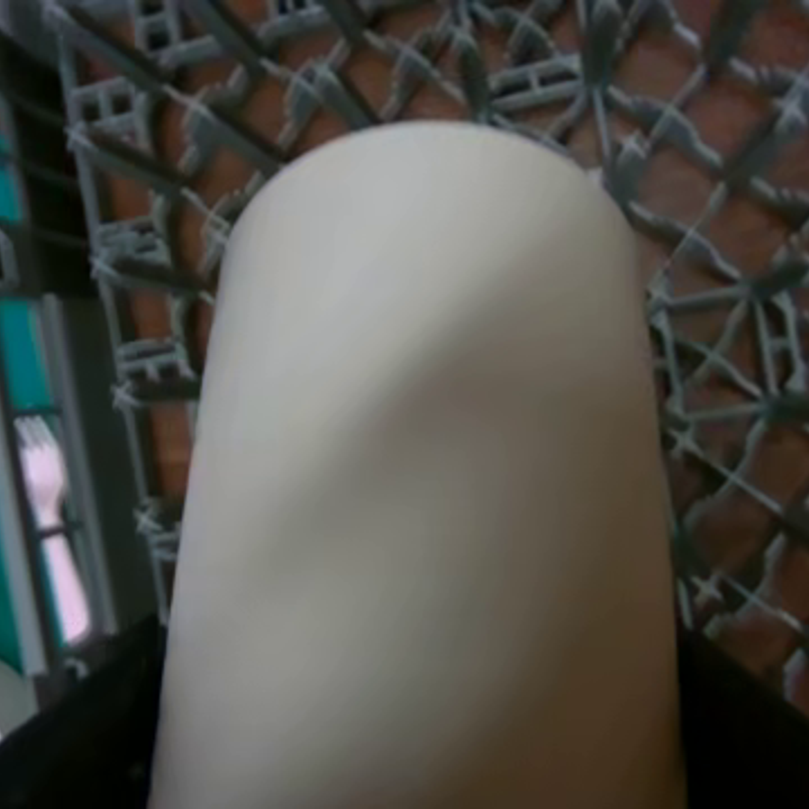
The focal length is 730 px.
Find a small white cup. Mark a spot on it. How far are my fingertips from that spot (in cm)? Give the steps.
Where the fingertips would meet: pixel (414, 669), depth ≈ 9.5 cm
Small white cup: pixel (423, 405), depth ≈ 7.6 cm
Ahead = object depth - fingertip depth = 7.6 - 9.5 = -1.9 cm
Right of the fingertips ≈ 0.1 cm
Down from the fingertips ≈ -3.4 cm
Straight-line distance = sqrt(ahead^2 + right^2 + down^2) = sqrt((-1.9)^2 + 0.1^2 + (-3.4)^2) = 3.9 cm
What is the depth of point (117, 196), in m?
0.373
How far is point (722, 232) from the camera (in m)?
0.328
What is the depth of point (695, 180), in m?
0.329
